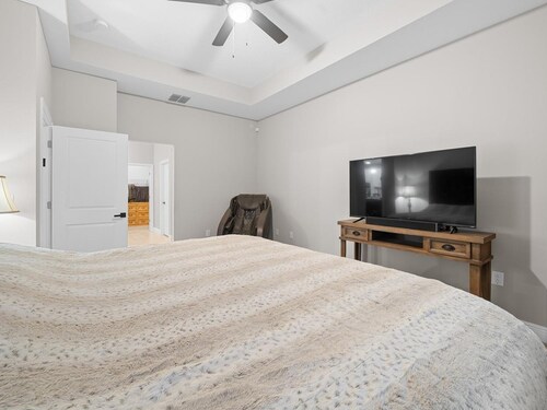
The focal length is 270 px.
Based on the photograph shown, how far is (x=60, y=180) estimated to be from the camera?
2988 mm

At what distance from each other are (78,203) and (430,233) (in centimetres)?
380

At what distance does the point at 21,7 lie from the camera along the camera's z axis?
214 centimetres

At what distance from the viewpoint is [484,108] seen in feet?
8.43

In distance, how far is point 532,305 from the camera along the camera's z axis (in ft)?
7.72

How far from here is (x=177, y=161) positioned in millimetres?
4559

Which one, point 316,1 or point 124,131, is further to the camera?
point 124,131

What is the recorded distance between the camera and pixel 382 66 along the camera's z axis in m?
3.22

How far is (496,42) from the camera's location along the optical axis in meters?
2.47

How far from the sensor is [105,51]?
10.6ft

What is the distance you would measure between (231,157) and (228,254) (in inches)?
150

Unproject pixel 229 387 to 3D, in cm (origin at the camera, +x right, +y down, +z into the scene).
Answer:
(-9, 36, 55)

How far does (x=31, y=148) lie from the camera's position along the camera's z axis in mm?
2209

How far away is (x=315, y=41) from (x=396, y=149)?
160 cm

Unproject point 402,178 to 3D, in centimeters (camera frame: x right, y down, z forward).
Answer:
(133, -28, 286)

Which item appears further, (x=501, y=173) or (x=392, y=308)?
(x=501, y=173)

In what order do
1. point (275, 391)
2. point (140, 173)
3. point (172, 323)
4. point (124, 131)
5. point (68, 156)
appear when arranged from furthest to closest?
point (140, 173) > point (124, 131) > point (68, 156) > point (172, 323) > point (275, 391)

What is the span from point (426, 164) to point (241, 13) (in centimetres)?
219

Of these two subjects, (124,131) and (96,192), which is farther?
(124,131)

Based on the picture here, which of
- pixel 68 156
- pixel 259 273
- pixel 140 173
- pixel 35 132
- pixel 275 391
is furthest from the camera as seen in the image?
pixel 140 173

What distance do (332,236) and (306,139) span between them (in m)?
1.61

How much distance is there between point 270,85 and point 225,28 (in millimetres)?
1676

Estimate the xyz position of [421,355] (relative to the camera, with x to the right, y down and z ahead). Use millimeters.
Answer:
(360, 367, 688)
